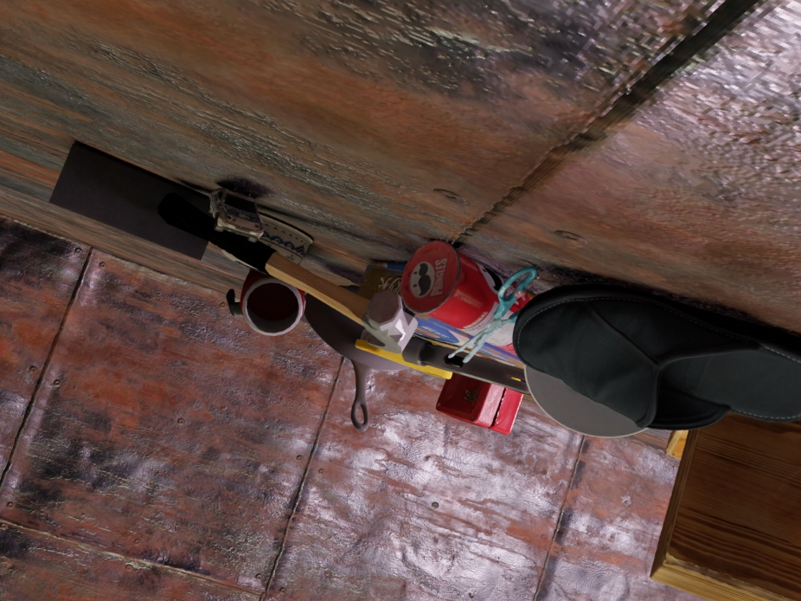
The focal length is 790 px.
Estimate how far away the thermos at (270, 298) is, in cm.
111.3
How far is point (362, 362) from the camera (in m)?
1.146
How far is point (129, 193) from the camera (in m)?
0.976
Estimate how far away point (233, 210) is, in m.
0.803
